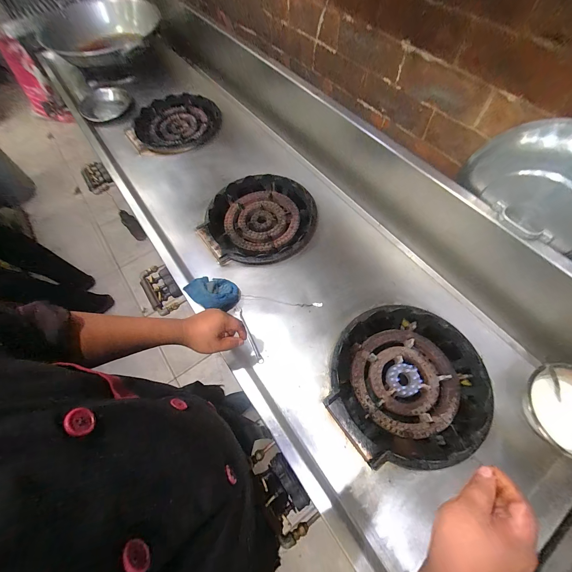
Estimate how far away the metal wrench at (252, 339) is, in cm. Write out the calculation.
Edge pixels: (239, 310), (261, 363)
Actual span parallel to the image plane ~ 14.1 cm
Apparent span = sqrt((261 - 239)**2 + (363 - 310)**2) = 57 px
Focal length ~ 270 px
Distance = focal length * actual span / apparent span = 270 * 14.1 / 57 = 66.8 cm
